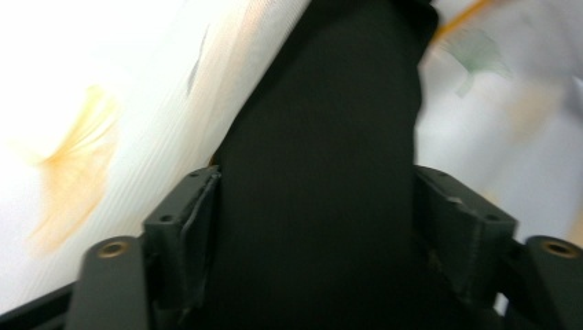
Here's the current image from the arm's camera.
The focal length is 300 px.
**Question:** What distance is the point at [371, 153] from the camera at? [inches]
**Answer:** Roughly 3.8 inches from the viewpoint.

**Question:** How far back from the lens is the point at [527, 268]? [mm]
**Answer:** Around 57 millimeters.

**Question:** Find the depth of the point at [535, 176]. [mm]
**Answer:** 196 millimeters.

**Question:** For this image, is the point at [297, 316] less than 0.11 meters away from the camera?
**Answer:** yes

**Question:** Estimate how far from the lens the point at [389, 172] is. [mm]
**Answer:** Estimated at 94 millimeters.

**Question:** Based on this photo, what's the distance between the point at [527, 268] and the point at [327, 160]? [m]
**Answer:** roughly 0.056 meters

